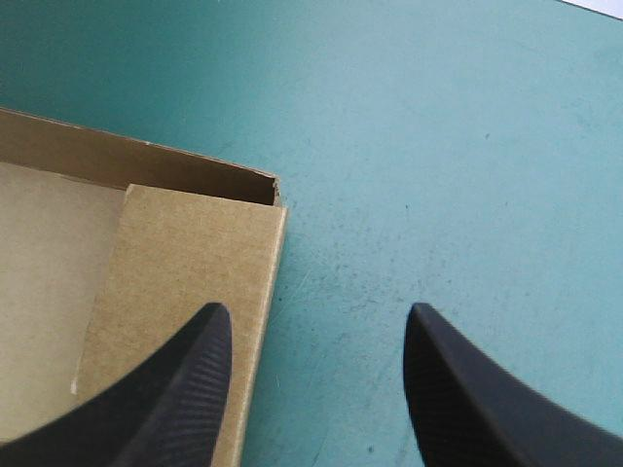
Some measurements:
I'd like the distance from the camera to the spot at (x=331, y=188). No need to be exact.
~36 centimetres.
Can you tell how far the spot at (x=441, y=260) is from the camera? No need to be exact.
~36 centimetres.
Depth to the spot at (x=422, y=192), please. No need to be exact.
~37 centimetres.
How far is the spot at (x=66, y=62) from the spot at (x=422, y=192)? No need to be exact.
~29 centimetres.
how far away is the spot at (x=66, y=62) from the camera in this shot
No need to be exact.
~37 centimetres.
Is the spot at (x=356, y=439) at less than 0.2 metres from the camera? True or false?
False.
